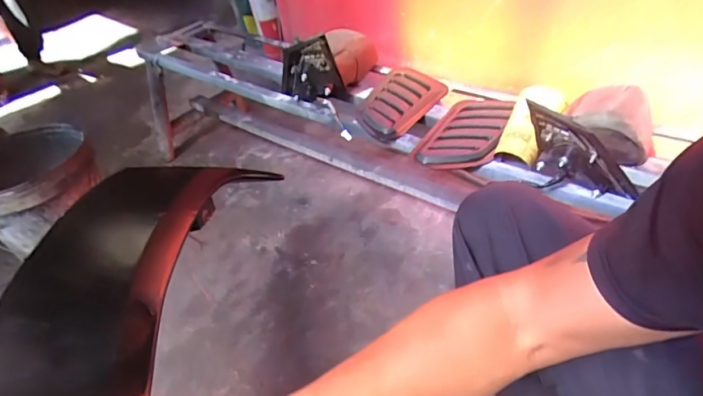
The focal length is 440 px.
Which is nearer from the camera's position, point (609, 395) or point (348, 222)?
point (609, 395)

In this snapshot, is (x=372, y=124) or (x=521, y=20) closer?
(x=372, y=124)

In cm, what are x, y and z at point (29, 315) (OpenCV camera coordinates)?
(-35.3, 12.9, 48.5)

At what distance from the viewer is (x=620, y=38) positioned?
4.293 feet

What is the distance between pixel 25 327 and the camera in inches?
18.71

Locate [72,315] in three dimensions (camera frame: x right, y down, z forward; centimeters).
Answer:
(-32.2, 13.5, 51.1)

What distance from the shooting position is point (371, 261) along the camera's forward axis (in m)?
1.09

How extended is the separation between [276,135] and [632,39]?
109.8cm

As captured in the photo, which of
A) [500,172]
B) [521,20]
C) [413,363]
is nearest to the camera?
[413,363]

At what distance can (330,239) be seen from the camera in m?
1.15

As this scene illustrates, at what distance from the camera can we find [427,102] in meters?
0.93

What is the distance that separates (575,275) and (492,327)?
81 millimetres

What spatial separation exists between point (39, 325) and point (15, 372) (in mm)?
49

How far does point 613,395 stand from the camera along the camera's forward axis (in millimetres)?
441

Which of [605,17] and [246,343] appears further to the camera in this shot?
[605,17]

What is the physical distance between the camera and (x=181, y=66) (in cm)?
121.8

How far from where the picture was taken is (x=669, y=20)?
1.33m

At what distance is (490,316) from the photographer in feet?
1.20

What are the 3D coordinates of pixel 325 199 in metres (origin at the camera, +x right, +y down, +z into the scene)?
(-0.076, 0.004, 1.301)

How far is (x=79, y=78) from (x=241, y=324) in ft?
6.01

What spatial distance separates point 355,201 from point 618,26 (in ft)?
3.04

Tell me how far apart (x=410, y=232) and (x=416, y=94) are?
34.4 cm

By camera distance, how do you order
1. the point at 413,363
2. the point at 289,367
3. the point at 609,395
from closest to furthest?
1. the point at 413,363
2. the point at 609,395
3. the point at 289,367
